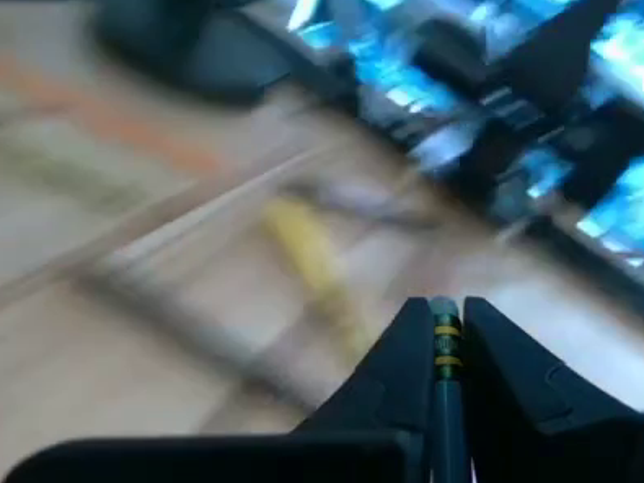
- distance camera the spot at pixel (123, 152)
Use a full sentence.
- The camera sees the spot at pixel (123, 152) at a depth of 344 millimetres.
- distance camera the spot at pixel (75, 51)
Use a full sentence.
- The camera sees the spot at pixel (75, 51) at a depth of 415 millimetres.
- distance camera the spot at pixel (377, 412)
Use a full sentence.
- The camera sees the spot at pixel (377, 412) at a depth of 61 millimetres.
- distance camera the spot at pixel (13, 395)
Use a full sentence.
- The camera sees the spot at pixel (13, 395) at a depth of 206 millimetres.
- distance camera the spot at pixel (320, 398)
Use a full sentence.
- The camera sees the spot at pixel (320, 398) at a depth of 260 millimetres.
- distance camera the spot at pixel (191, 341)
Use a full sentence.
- The camera sees the spot at pixel (191, 341) at a depth of 255 millimetres.
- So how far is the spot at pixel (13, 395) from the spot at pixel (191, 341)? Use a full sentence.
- The 3D distance between the spot at pixel (13, 395) and the spot at pixel (191, 341) comes to 71 millimetres.
